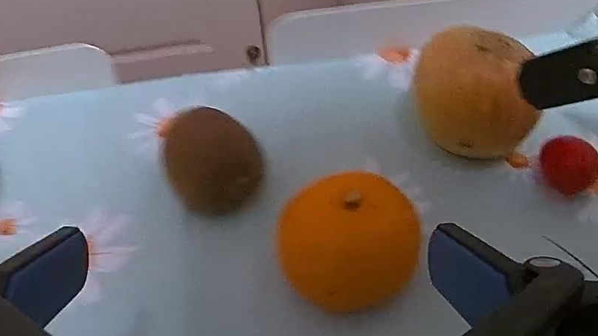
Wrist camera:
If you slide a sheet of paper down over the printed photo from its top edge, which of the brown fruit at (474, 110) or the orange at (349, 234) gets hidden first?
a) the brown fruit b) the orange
a

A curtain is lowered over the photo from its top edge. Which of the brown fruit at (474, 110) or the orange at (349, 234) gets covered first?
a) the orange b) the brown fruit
b

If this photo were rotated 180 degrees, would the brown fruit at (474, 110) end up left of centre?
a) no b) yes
b

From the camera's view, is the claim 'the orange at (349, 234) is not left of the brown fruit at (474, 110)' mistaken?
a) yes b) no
a

